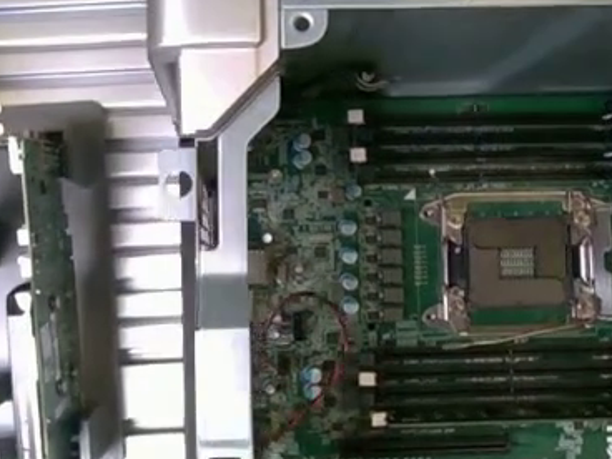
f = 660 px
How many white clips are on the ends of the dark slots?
Four white clips
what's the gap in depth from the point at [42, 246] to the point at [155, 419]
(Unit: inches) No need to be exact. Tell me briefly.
3 in more distance.
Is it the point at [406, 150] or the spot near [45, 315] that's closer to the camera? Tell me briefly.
That would be the spot near [45, 315].
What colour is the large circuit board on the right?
Green
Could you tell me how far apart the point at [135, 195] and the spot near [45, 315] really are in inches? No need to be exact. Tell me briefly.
4 in or so.
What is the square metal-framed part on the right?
It is a processor socket.
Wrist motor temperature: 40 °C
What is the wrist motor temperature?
The wrist motor temperature is 40 °C.
